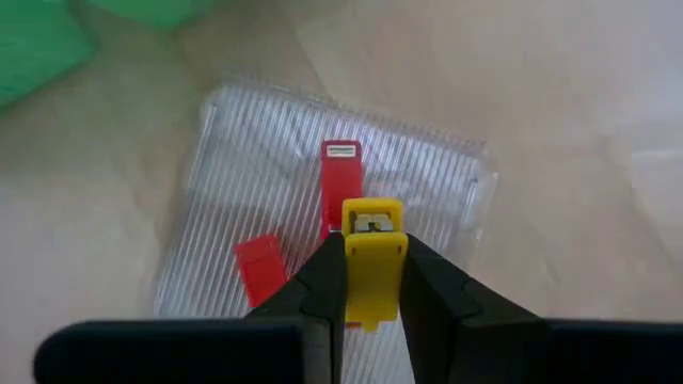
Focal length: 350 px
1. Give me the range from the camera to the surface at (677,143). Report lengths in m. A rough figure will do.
about 0.16 m
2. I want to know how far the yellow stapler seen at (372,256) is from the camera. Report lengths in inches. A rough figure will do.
about 4 in
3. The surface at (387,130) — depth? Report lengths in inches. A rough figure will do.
about 6 in
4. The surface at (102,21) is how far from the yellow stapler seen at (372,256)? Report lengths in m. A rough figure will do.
about 0.15 m
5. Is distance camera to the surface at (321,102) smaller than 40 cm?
yes
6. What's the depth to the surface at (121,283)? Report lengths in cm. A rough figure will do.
about 15 cm
